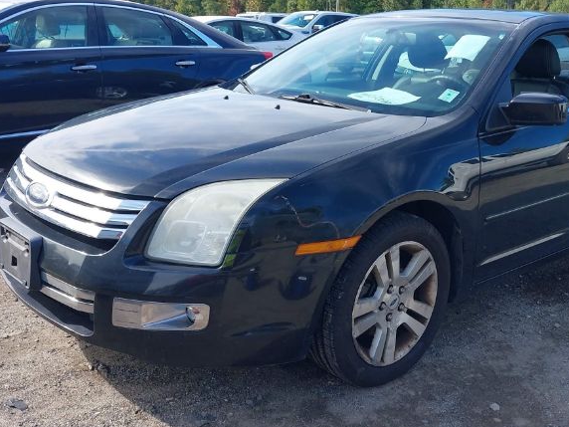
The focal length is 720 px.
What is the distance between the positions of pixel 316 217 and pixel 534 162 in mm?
1455

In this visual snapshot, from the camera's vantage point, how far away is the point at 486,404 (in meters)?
3.02

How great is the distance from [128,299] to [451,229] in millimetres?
1489

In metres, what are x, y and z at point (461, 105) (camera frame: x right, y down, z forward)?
(0.84, -0.52, 3.37)

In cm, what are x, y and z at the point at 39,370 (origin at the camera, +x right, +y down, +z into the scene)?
(-106, 68, 322)

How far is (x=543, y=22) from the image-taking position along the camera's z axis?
3.90m

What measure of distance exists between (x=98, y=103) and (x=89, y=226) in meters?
4.43

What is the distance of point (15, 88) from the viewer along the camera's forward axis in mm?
6431

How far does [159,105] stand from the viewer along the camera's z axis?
3.83 m

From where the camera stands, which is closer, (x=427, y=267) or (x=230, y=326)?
(x=230, y=326)

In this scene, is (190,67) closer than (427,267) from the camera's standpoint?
No

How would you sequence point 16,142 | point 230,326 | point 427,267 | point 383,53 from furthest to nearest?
point 16,142 > point 383,53 > point 427,267 > point 230,326

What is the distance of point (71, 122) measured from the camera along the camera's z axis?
3719 millimetres

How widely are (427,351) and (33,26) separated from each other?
4.97 m

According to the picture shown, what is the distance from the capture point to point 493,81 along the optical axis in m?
3.46

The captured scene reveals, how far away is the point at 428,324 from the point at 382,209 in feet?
2.34

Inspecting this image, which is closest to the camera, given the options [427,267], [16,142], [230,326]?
[230,326]

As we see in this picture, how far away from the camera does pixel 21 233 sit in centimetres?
298

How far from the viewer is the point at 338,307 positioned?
9.31 ft

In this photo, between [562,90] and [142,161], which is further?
[562,90]

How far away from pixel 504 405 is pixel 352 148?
4.16 ft

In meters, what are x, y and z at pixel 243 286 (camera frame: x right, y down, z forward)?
(-0.15, 0.26, 2.62)

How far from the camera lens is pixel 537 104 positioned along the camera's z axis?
326 cm
